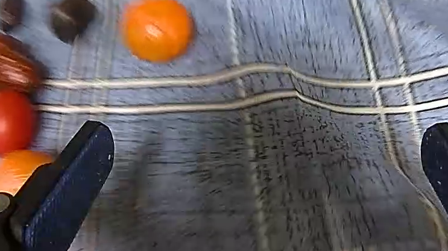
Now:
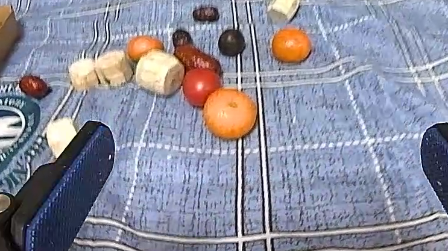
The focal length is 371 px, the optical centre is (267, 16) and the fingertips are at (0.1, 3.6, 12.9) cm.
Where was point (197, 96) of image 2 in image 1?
out of view
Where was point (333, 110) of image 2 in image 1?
[213, 185]
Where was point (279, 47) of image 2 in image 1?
[134, 37]
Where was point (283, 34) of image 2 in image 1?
[140, 12]
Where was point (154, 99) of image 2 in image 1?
out of view
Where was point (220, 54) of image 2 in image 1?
[52, 38]
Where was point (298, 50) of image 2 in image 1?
[165, 44]
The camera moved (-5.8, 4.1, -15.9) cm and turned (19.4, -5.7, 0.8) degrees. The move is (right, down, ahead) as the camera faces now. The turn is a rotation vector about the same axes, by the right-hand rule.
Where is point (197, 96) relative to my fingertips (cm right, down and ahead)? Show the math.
In image 1: out of view, so can't triangulate
Depth ~ 26.9 cm
Right of the camera ~ -5.2 cm
Down from the camera ~ 6.0 cm
From the fingertips = (right, down, depth) - fingertips = (-5.2, 6.0, 26.9) - (0.1, 3.6, 12.9) = (-5.3, 2.4, 14.0) cm
Would closing now pinch that exact spot? no
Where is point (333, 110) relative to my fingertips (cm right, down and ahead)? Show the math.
In image 1: (213, 185)
Lens distortion: large, but it has little effect on this depth
Without the rotation = (213, 185) rotated by (-19.4, 5.7, -0.8) degrees = (245, 370)
Disparity in y = 370 - 110 = 260 px
Pixels from centre = 370 - 16 = 354 px
Depth = (focal length * move down - pixels from centre * move ahead) / disparity = (371 * 4.1 - 354 * (-15.9)) / 260 = (1521.1 - (-5628.6)) / 260 = 7149.7 / 260 = 27.5 cm
Right of the camera ~ 5.1 cm
Down from the camera ~ 7.2 cm
From the fingertips = (right, down, depth) - fingertips = (5.1, 7.2, 27.5) - (0.1, 3.6, 12.9) = (5.0, 3.6, 14.6) cm
Would closing now pinch that exact spot? no
